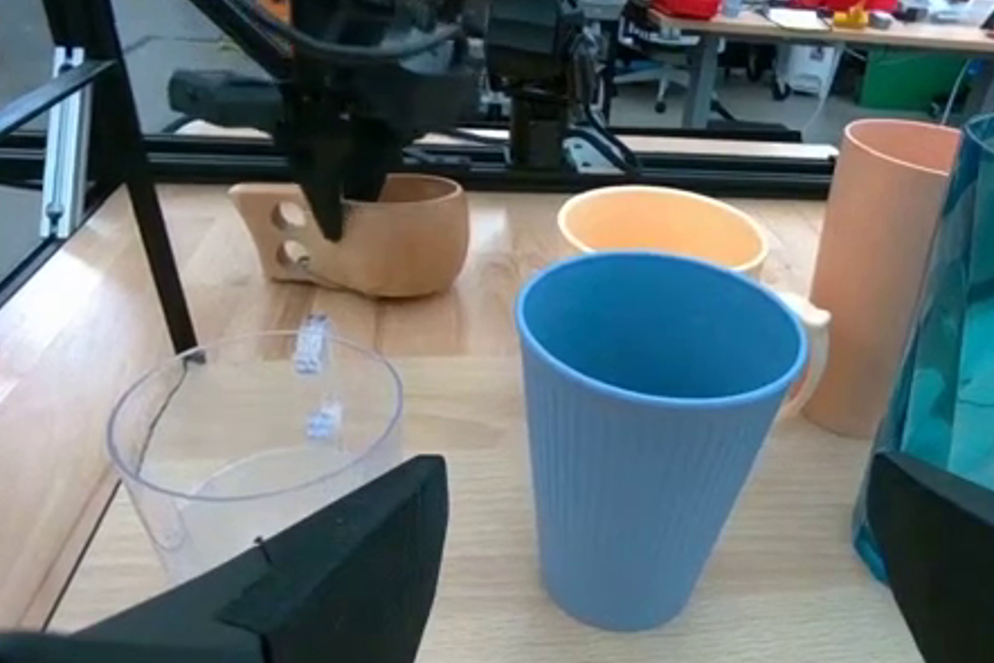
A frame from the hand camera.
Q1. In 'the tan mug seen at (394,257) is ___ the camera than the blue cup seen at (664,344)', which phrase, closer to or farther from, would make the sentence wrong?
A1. Closer to

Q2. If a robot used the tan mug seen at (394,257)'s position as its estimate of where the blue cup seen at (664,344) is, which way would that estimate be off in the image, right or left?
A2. Left

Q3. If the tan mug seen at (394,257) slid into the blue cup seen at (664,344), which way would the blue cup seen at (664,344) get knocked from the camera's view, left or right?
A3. Right

